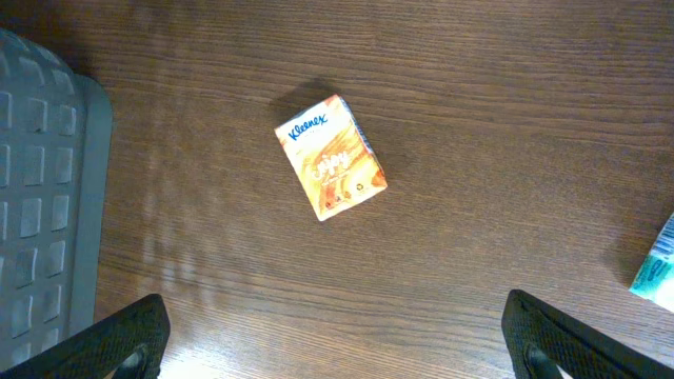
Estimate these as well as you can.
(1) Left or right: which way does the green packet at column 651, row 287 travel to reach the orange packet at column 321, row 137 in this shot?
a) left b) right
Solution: a) left
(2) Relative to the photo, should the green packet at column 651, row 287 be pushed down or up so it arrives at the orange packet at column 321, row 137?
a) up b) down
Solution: a) up
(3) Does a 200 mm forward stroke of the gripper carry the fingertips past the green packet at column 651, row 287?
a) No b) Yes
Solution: b) Yes
